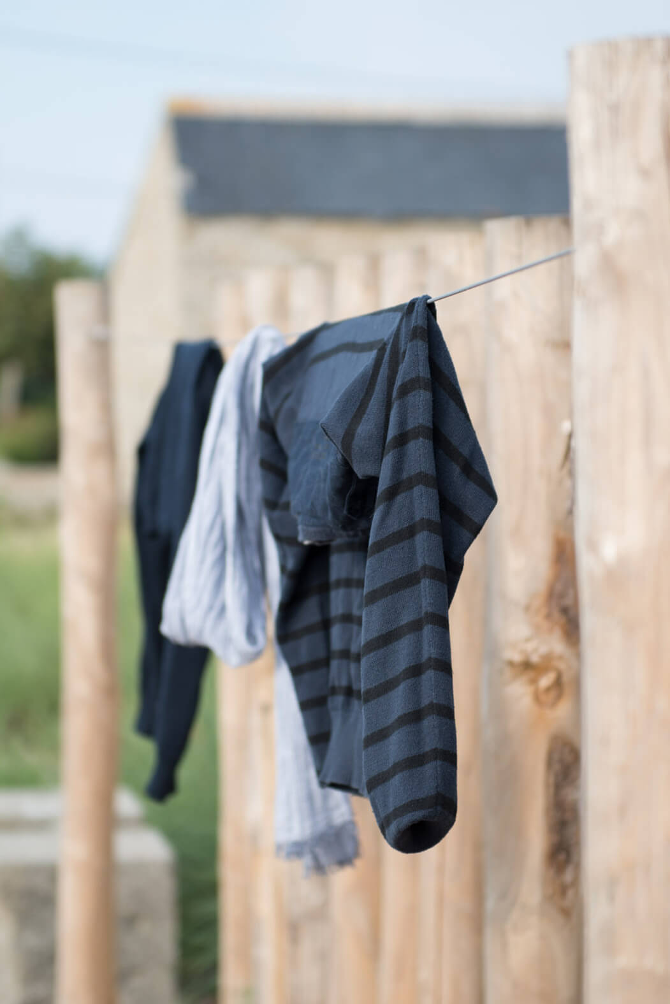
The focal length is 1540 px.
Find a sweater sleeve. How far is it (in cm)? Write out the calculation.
Location: (411, 570)
Endpoints: (411, 301), (411, 851)
Size in the image = 851 − 301 = 550 px
True size ≈ 52.9 cm
Depth = focal length × true size ÷ size in the image = 1540 × 52.9 ÷ 550 = 148.1 cm
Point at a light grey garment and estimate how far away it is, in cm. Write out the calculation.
Location: (237, 600)
Endpoints: (237, 347), (305, 869)
Size in the image = √((305 − 237)² + (869 − 347)²) = 526 px
True size ≈ 63.5 cm
Depth = focal length × true size ÷ size in the image = 1540 × 63.5 ÷ 526 = 185.9 cm
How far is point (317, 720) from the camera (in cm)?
173.1
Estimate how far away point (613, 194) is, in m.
1.555
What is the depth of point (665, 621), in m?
1.547
